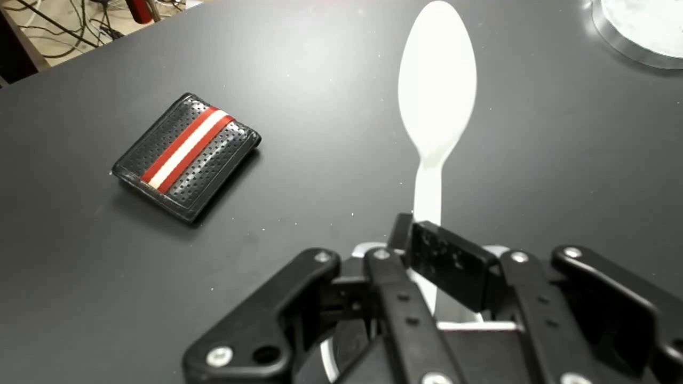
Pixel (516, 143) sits 41.1 centimetres from the camera.
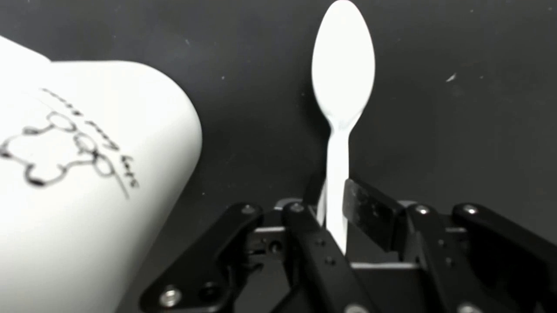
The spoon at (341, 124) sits 14.4 centimetres from the camera.
